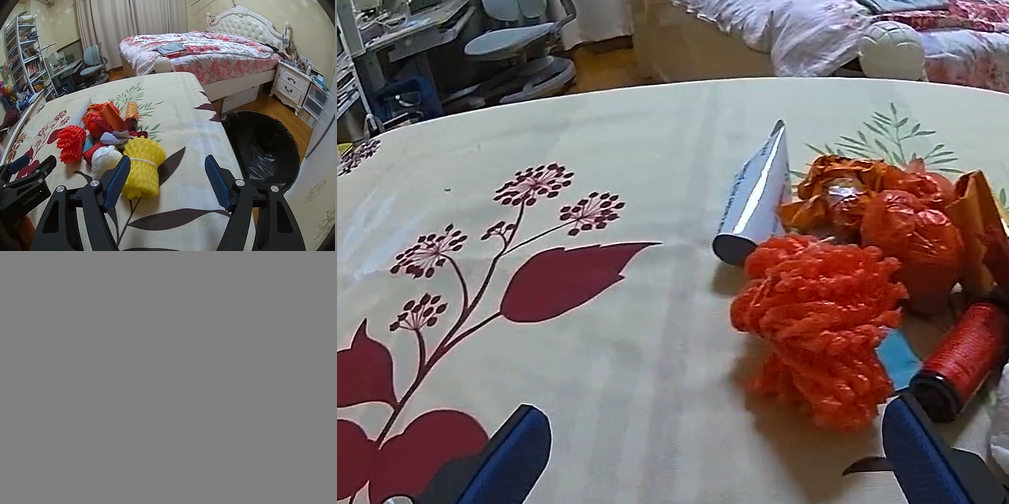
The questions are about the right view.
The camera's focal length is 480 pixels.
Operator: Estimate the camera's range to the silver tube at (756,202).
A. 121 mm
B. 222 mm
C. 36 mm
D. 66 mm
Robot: B. 222 mm
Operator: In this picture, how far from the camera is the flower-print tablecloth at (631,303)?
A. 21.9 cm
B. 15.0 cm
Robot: A. 21.9 cm
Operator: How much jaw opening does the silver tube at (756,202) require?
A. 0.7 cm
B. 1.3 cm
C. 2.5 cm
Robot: C. 2.5 cm
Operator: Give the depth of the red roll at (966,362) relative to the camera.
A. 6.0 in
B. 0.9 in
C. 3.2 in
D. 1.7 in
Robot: A. 6.0 in
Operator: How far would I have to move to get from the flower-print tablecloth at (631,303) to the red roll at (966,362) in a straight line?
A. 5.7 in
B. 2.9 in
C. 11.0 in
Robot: A. 5.7 in
